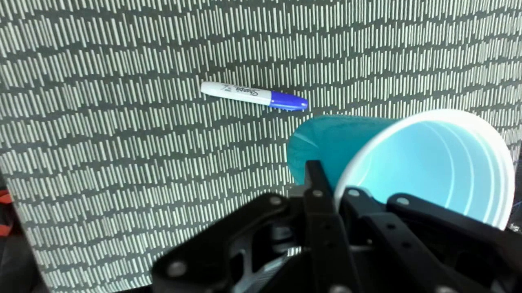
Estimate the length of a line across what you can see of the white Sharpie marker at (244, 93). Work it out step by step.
True size ≈ 13.6 cm
Endpoints: (201, 85), (307, 105)
Apparent size = √((307 − 201)² + (105 − 85)²) = 108 px
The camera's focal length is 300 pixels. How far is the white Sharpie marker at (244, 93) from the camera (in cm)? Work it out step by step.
Depth = focal length × true size ÷ apparent size = 300 × 13.6 ÷ 108 = 37.8 cm
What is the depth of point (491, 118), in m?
0.476
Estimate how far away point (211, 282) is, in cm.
8.7
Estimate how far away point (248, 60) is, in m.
0.365
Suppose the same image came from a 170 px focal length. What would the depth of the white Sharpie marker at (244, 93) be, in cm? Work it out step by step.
Depth = focal length × true size ÷ apparent size = 170 × 13.6 ÷ 108 = 21.4 cm
